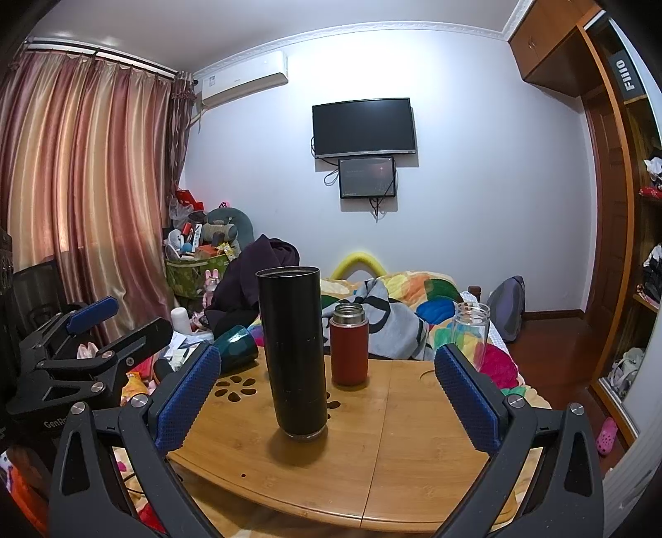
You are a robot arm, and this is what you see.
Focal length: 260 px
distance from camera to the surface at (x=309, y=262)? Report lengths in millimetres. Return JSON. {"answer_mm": 2065}
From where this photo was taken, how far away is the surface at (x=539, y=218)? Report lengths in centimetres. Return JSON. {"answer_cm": 144.8}
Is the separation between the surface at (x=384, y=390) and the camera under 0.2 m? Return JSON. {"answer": false}
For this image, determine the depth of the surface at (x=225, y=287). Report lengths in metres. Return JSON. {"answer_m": 1.162}
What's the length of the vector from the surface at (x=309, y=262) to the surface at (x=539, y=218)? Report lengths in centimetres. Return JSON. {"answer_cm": 194.9}
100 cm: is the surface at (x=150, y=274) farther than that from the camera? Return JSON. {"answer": true}
